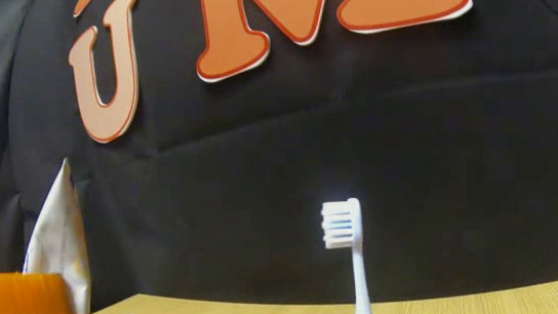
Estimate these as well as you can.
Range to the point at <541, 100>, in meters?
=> Close to 0.267 m.
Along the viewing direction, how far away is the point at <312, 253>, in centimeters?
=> Somewhere near 43.9 cm.
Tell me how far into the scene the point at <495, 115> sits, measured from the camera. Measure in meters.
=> Maybe 0.296 m.
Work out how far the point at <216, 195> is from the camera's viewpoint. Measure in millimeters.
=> It's 499 mm away.
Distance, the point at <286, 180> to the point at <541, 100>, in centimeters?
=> It's about 33.4 cm.
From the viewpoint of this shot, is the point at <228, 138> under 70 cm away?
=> yes
